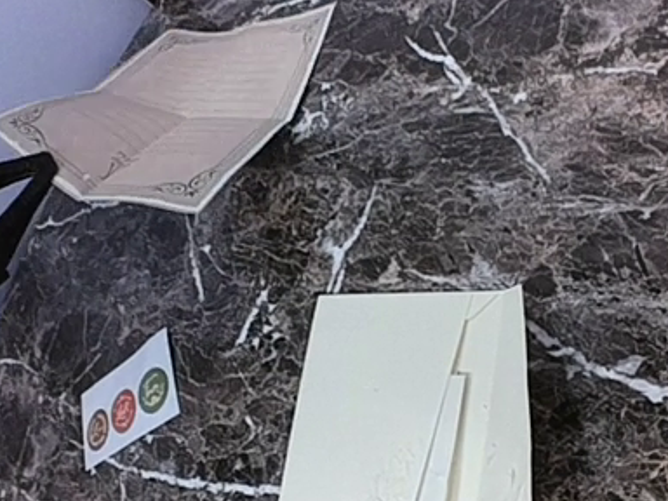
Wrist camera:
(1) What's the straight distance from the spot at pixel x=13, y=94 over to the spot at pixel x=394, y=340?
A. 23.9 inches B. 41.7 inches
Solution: A
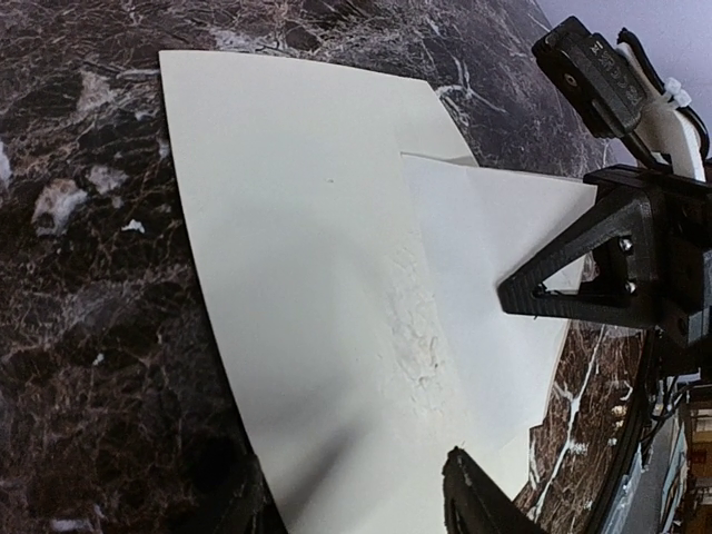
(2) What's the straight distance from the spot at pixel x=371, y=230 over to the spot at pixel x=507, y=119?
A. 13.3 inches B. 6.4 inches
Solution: B
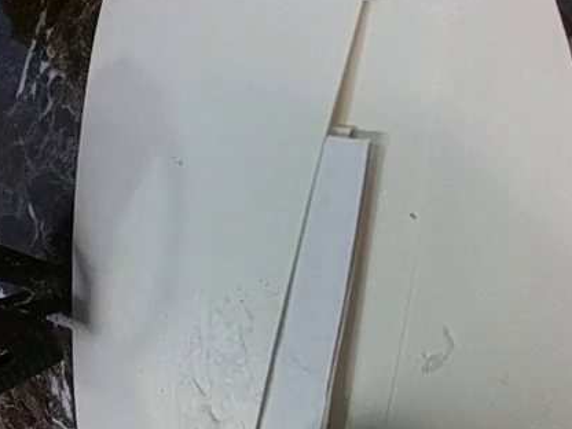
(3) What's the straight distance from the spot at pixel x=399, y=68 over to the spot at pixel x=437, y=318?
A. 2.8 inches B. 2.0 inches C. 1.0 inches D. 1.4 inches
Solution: B
